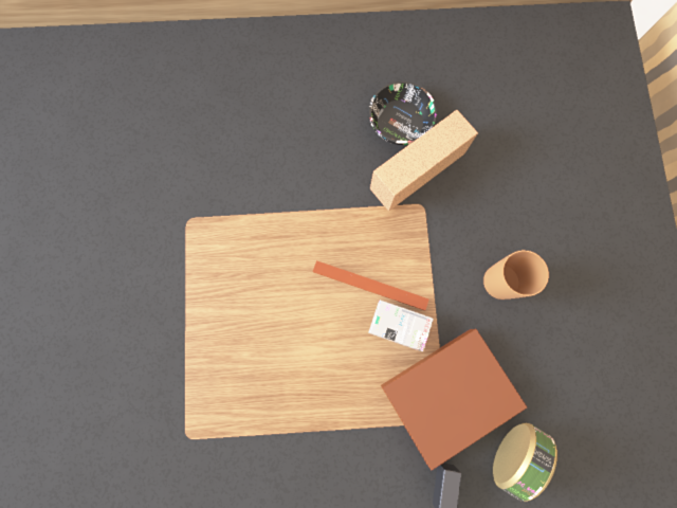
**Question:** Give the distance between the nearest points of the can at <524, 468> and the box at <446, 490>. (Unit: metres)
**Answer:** 0.04

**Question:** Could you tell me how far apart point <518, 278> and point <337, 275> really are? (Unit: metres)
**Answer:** 0.26

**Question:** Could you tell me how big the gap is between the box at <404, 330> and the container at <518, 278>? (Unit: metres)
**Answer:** 0.09

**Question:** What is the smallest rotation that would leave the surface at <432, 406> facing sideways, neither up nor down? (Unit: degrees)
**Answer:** 90

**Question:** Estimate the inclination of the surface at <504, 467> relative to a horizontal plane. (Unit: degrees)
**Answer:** 90

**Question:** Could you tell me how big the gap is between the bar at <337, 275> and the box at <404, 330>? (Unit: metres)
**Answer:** 0.01

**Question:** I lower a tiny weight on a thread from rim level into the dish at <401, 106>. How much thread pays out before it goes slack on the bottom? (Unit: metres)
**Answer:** 0.03

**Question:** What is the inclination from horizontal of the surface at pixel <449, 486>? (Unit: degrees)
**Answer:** 1

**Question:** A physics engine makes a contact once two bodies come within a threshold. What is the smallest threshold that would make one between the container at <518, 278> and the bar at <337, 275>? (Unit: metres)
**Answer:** 0.08

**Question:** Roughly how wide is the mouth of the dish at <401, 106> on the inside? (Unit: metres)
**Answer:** 0.09

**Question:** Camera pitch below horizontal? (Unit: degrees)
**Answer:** 79

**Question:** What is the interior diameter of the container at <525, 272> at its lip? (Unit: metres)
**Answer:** 0.05

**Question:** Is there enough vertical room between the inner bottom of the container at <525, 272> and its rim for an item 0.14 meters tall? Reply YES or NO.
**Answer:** NO.

